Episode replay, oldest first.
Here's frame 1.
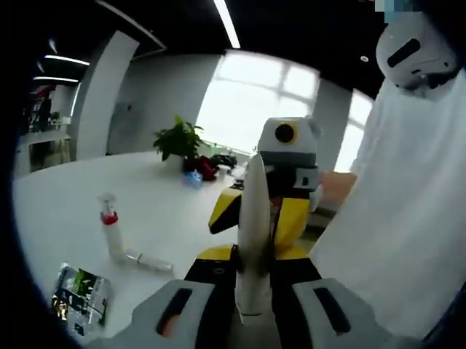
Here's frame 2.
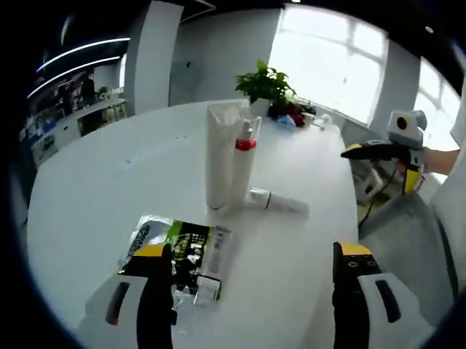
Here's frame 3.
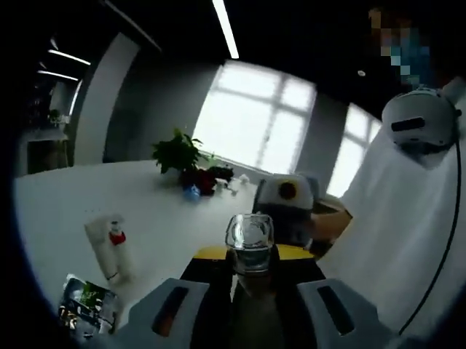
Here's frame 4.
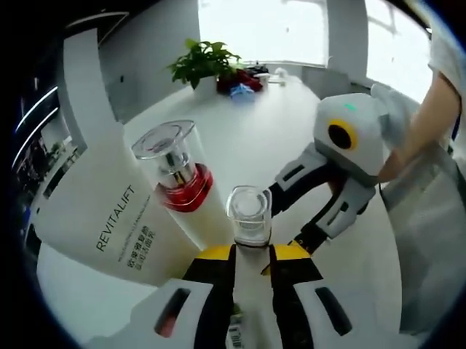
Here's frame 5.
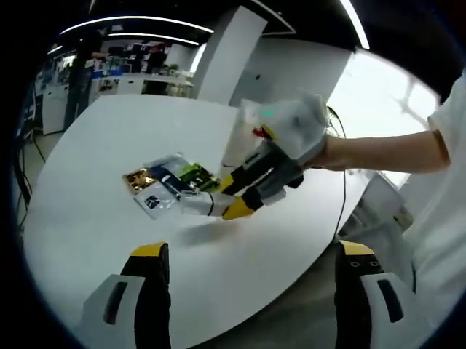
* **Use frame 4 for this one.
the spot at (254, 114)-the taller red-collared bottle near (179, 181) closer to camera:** the taller red-collared bottle near (179, 181)
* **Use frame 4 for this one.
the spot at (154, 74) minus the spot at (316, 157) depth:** 151.9 centimeters
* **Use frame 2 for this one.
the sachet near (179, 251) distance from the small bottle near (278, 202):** 19.3 centimeters
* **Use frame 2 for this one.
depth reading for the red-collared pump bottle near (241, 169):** 24.2 centimeters
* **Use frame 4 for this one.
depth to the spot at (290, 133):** 38.9 centimeters
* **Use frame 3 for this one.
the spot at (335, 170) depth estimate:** 218.0 centimeters
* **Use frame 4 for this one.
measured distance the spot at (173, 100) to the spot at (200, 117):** 57.2 centimeters
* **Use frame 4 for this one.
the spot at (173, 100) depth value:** 88.3 centimeters
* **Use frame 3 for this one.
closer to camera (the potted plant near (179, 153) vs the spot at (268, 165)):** the potted plant near (179, 153)
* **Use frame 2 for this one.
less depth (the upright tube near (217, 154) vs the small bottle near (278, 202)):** the upright tube
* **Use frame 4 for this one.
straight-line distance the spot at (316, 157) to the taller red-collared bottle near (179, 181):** 13.4 centimeters
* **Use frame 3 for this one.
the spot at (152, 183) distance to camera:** 85.6 centimeters
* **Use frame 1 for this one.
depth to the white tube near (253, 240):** 9.4 centimeters
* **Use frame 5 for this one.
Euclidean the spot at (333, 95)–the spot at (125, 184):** 268.4 centimeters
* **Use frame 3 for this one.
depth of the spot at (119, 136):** 224.7 centimeters
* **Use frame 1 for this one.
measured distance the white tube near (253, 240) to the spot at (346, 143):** 258.3 centimeters
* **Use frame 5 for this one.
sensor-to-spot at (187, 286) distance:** 14.9 centimeters
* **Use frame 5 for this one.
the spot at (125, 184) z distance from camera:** 22.3 centimeters
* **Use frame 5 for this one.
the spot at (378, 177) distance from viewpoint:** 103.3 centimeters
